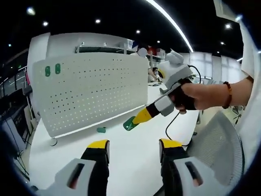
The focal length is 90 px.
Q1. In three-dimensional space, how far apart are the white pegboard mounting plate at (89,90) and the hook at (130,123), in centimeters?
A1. Around 28.3 centimeters, point to point.

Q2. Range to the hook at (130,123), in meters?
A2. I'd say 0.197 meters.

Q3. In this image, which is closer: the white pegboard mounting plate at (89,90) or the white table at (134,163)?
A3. Should be the white table.

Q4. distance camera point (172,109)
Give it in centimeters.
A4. Point (172,109) sits about 16.3 centimeters away.

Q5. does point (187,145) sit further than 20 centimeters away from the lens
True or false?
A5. True

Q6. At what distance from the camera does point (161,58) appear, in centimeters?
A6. Looks like 424.1 centimeters.

